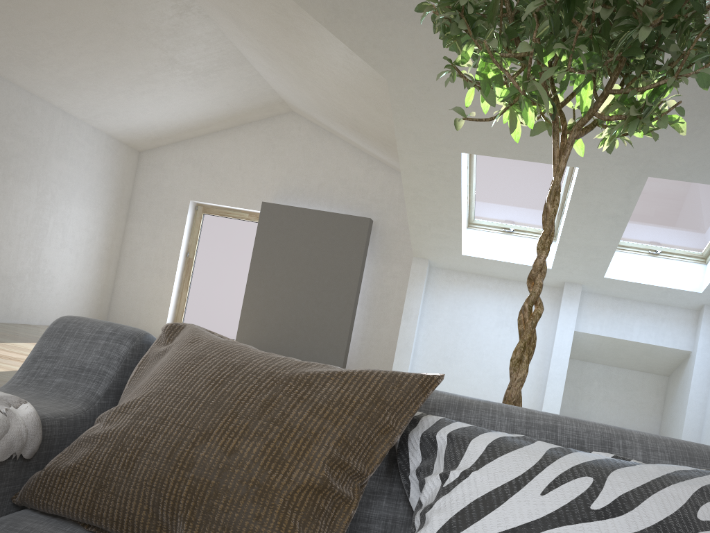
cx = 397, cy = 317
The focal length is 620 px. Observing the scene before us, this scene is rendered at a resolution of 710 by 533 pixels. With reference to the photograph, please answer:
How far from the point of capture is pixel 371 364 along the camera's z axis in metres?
8.67

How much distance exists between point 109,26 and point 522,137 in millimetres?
4453

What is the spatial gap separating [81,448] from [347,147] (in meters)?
8.42

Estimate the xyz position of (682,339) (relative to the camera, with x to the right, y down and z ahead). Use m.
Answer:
(3.32, 0.25, 7.18)

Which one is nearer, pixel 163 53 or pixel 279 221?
pixel 163 53

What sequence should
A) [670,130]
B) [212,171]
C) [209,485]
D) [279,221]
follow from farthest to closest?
[212,171] > [279,221] > [670,130] > [209,485]

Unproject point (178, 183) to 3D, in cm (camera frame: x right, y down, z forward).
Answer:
(-333, -204, 935)

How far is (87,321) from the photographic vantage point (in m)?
1.23

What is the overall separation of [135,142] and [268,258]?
2.75 metres

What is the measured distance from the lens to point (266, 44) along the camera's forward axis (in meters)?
6.22

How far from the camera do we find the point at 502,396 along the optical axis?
295 inches

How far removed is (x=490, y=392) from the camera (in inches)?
297

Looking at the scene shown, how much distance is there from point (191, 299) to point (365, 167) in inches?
131

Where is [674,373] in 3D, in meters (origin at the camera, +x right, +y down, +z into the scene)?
(3.48, 0.71, 7.74)

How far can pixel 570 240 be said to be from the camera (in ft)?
21.2

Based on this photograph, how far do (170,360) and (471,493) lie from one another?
0.54 meters

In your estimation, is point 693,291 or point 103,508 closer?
point 103,508

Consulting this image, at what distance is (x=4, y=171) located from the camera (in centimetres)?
715

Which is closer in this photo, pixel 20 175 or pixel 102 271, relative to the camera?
pixel 20 175

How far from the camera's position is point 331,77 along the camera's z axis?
19.6 feet

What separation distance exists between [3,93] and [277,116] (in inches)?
137

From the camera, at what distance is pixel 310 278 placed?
28.1 feet

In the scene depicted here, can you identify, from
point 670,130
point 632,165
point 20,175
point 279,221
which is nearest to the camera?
point 670,130
